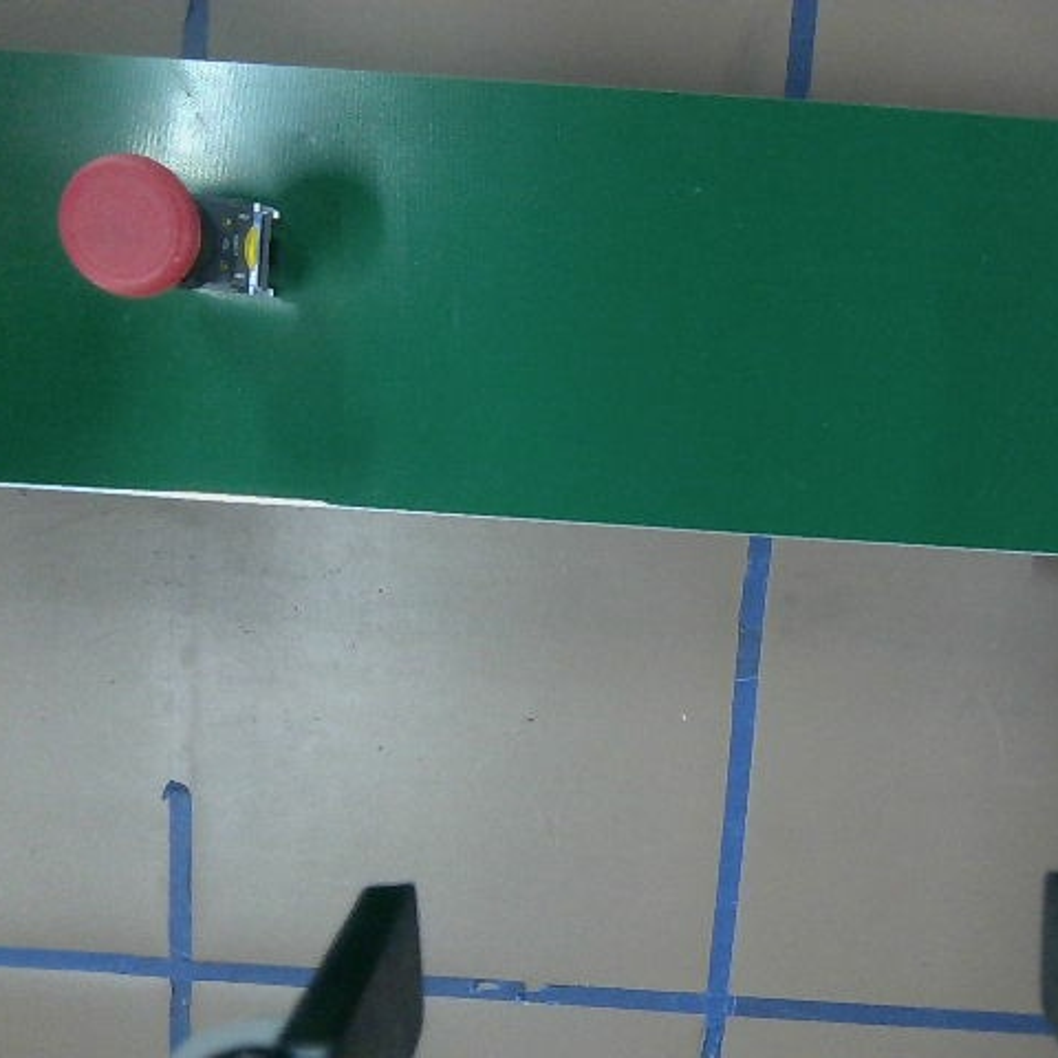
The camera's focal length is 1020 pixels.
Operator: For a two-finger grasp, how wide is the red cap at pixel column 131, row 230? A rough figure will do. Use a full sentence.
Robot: A grasp on the red cap at pixel column 131, row 230 requires a jaw opening of about 4cm.
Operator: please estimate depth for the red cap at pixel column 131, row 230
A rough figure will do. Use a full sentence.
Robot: Looking through the camera, the red cap at pixel column 131, row 230 is about 29cm away.
